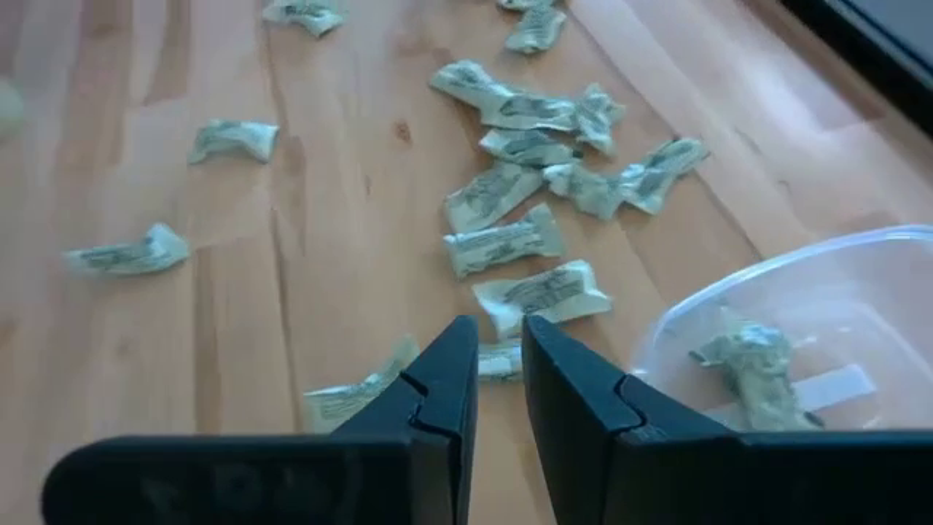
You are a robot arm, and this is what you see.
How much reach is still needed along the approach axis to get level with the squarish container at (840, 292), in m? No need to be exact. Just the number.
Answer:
0.10
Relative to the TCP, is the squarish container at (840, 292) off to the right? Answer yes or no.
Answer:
Yes.
